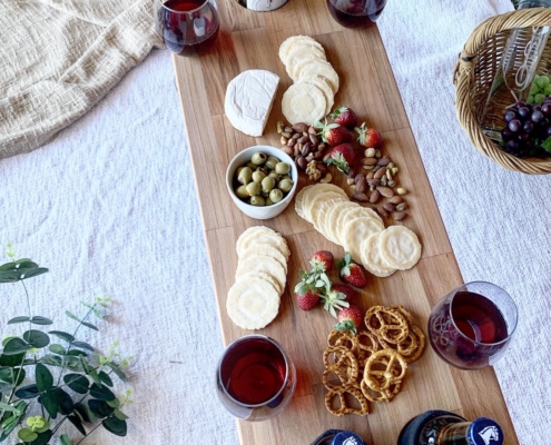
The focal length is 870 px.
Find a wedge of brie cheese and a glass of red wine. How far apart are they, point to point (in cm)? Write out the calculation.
Wedge of brie cheese: pixel (251, 100), depth ≈ 105.8 cm
Glass of red wine: pixel (473, 325), depth ≈ 92.6 cm
Offset across the image ≈ 35.2 cm
Depth offset = 105.8 − 92.6 = 13.2 cm
Total distance = √(offset across the image² + depth offset²) = √(35.2² + 13.2²) = 37.6 cm
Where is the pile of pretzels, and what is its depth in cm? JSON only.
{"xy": [370, 359], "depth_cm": 93.9}
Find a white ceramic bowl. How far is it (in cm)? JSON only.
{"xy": [263, 209], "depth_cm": 99.1}
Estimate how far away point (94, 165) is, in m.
1.396
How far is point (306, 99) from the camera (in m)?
1.073
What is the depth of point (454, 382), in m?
0.947
